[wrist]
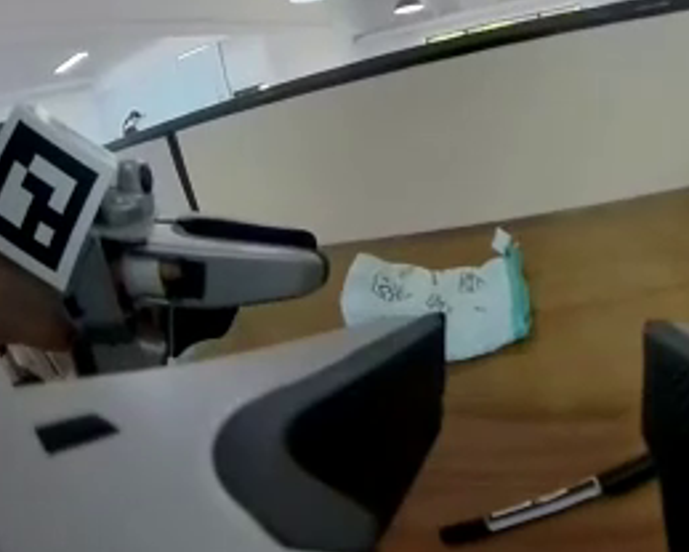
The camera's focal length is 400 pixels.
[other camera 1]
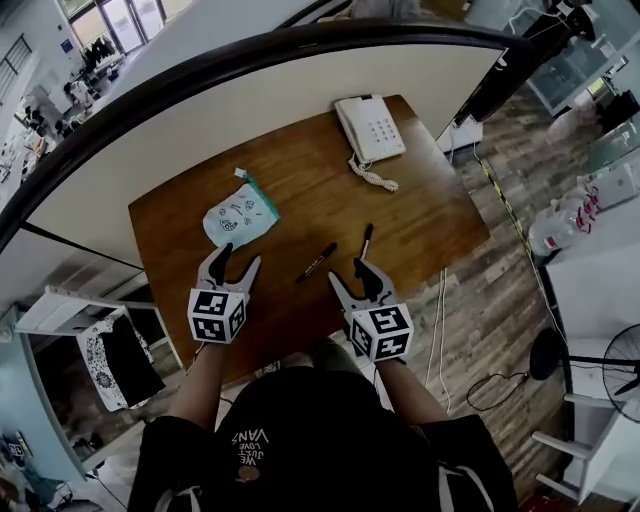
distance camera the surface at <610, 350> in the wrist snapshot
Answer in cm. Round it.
28 centimeters

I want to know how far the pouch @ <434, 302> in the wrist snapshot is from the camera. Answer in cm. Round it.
39 centimeters

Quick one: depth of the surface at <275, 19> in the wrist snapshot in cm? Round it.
459 centimeters

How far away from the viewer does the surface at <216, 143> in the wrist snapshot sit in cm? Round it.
77 centimeters

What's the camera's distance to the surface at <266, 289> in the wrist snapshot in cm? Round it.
25 centimeters

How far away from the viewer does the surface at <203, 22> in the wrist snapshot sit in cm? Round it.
402 centimeters

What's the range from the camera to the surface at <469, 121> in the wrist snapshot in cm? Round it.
52 centimeters

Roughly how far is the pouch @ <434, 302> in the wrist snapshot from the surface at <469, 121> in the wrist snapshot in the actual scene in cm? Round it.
28 centimeters

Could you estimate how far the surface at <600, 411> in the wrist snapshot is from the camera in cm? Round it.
25 centimeters

